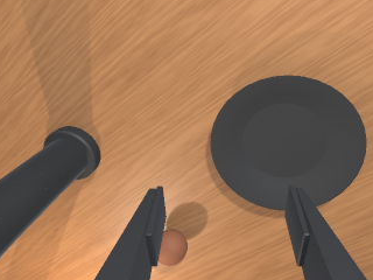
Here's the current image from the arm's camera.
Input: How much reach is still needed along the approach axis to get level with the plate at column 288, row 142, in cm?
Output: 25.8 centimetres
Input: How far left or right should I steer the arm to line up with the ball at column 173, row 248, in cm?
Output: 7.3 centimetres left
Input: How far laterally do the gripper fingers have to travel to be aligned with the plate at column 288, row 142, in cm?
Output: 9.8 centimetres right
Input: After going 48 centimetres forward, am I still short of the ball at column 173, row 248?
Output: No
